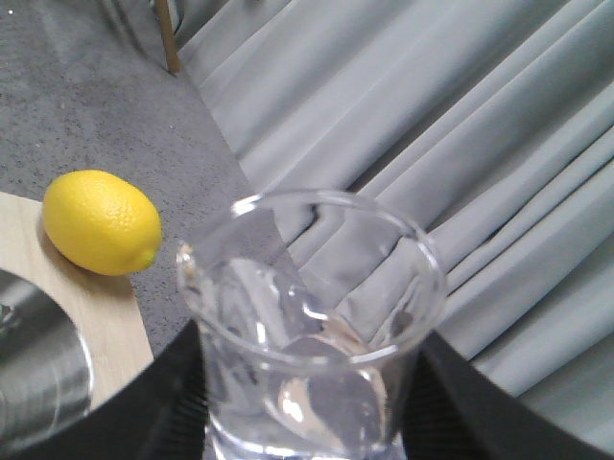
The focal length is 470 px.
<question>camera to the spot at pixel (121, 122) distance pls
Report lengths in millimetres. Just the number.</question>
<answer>568</answer>
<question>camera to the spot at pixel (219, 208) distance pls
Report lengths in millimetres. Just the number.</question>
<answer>612</answer>
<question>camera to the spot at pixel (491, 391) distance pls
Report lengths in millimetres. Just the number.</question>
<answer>80</answer>
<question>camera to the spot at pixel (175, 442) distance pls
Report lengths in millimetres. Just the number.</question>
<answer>80</answer>
